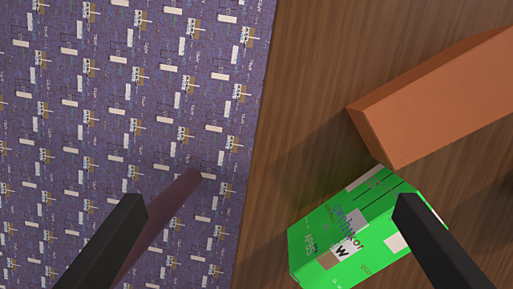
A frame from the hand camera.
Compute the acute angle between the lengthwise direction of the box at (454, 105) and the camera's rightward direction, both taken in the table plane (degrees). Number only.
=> 32
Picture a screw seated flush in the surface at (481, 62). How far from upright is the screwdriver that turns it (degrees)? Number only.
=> 0
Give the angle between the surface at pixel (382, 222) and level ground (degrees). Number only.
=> 1
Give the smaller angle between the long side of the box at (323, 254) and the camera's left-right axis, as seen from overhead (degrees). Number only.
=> 41
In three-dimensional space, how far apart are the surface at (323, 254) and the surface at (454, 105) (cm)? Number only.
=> 10
